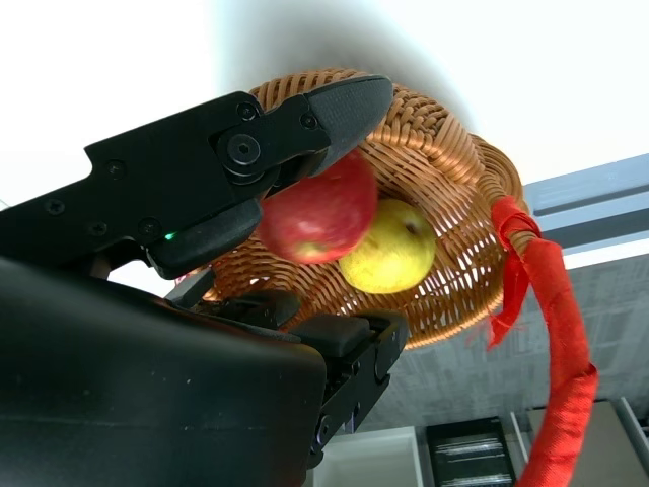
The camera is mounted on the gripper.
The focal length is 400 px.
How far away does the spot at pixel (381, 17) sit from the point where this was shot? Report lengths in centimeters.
Approx. 21 centimeters
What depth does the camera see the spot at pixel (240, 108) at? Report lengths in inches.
Approx. 3 inches
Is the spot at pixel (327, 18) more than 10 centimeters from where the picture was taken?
Yep
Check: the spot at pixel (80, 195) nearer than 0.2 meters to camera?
Yep
